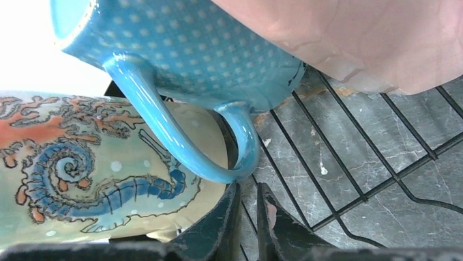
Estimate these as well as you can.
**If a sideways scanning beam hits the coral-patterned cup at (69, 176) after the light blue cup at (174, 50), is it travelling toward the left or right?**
left

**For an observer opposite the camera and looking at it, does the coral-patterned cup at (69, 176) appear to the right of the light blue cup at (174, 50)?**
yes

